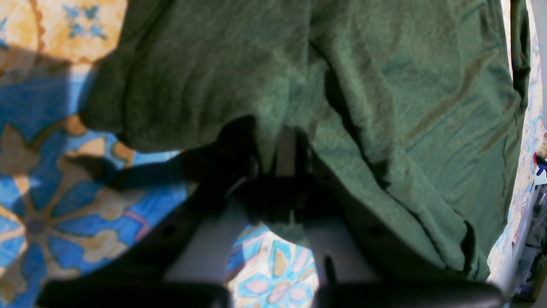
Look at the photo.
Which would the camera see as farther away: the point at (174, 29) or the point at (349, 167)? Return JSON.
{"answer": "point at (349, 167)"}
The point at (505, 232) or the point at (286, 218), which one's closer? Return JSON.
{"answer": "point at (286, 218)"}
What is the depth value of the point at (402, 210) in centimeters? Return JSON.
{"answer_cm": 19.4}
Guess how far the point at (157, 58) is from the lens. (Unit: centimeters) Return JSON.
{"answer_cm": 8.2}
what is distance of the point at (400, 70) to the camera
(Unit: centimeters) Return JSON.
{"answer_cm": 16.8}
